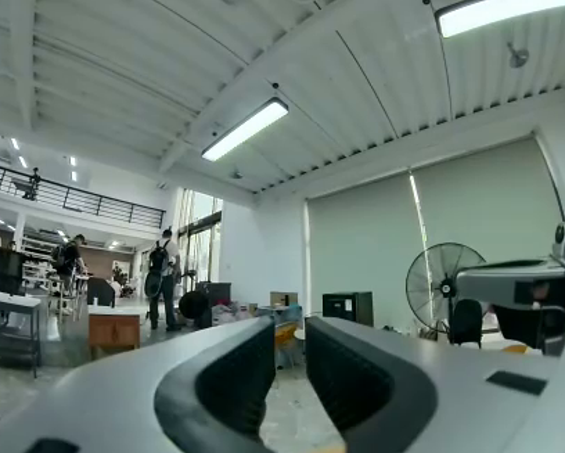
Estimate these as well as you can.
The camera is separated from the surface at x=108, y=194 by 16.4 feet.
Checking the surface at x=342, y=287 against the surface at x=418, y=87, the farther from the camera turns out to be the surface at x=342, y=287.
The camera depth at the surface at x=320, y=245 is 11.1 feet.
The picture puts the surface at x=105, y=311 at a depth of 6.4 feet.
In this image, the depth of the surface at x=103, y=295 is roughly 7.0 feet.
Measured in 3D, the distance from the surface at x=320, y=245 to the surface at x=108, y=194 is 19.6 feet.
From the viewpoint of this photo, the surface at x=345, y=201 is 10.5 feet away.
